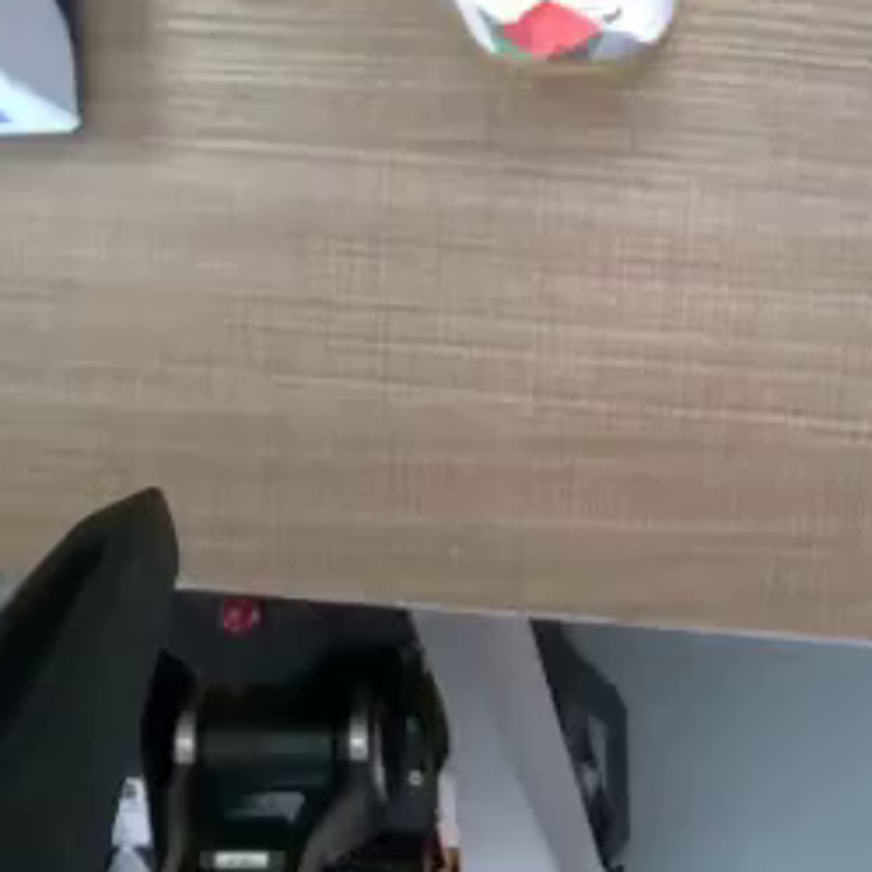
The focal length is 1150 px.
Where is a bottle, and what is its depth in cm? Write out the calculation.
Position in the image: (551, 29)
Endpoints: (464, 12), (674, 12)
Size in the image = 674 - 464 = 210 px
Actual size: about 5.5 cm
Distance = focal length * actual size / size in the image = 1150 * 5.5 / 210 = 30.1 cm
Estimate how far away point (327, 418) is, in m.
0.351
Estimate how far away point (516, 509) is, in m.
0.352
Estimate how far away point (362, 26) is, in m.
0.332
